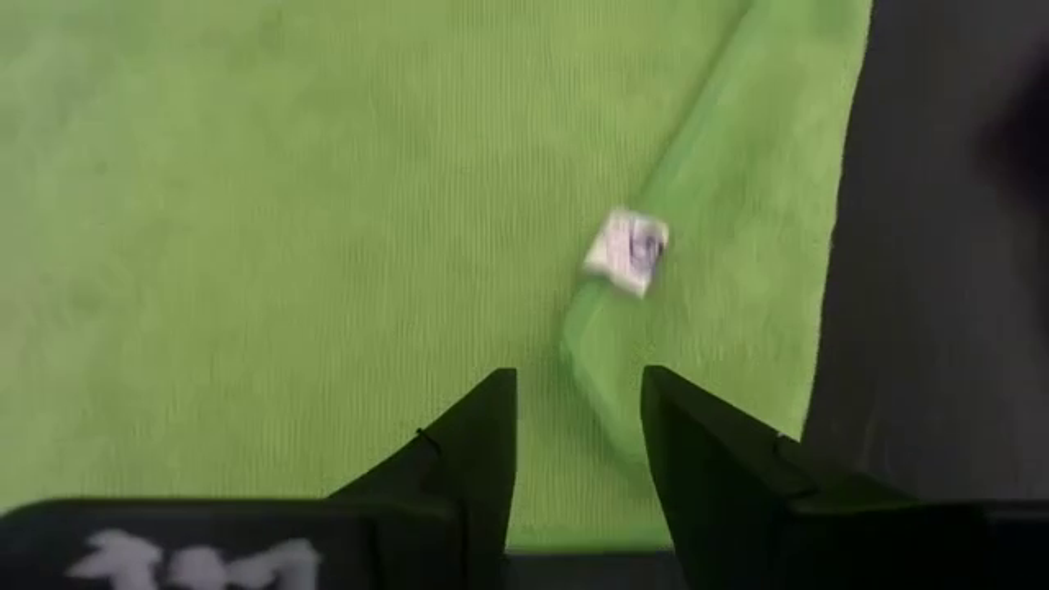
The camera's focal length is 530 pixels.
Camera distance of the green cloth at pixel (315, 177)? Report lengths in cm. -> 15.3cm
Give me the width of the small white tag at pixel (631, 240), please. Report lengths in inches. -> 0.7in
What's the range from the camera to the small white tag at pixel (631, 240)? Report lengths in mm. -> 157mm
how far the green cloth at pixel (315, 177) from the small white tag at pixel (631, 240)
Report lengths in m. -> 0.094m
